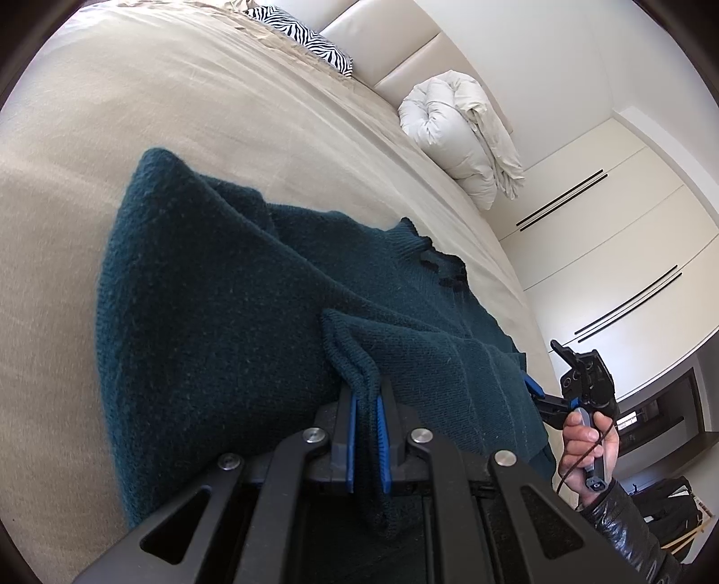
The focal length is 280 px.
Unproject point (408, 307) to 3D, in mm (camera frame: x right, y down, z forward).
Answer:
(31, -3, 179)

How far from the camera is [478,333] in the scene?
0.907ft

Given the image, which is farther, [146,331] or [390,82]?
[390,82]

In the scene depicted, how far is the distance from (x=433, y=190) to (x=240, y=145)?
49.1 centimetres

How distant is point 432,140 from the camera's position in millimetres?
944

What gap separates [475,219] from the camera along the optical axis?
2.988ft

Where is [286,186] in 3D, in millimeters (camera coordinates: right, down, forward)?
(-44, -74, 147)

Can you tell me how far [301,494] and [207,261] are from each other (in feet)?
0.24

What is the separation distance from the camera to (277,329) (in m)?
0.10

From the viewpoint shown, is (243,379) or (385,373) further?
(385,373)

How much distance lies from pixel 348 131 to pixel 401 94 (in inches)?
52.87

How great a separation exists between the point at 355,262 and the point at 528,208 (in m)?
2.27

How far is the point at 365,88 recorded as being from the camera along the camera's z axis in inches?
39.96

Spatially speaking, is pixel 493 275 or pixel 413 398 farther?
pixel 493 275

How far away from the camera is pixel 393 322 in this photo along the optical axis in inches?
6.17

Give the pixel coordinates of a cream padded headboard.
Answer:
(404,49)

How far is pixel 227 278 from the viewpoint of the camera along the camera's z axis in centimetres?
8.4

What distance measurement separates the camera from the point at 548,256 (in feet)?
5.32

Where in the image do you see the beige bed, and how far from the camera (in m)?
(188,126), 0.103 m
